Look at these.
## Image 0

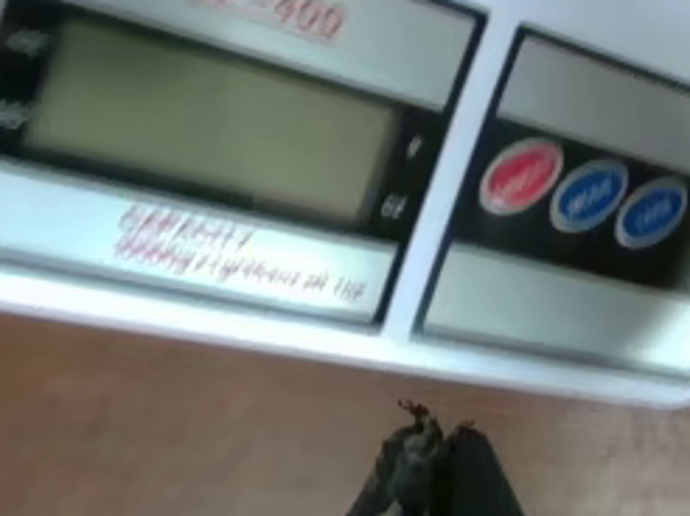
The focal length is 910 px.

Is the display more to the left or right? Left.
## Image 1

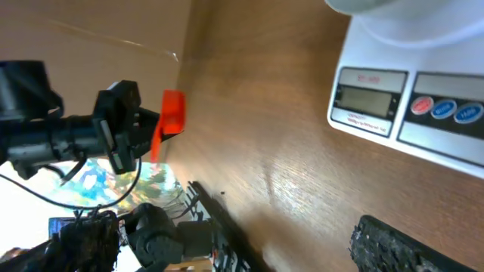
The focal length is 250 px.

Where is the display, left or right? Right.
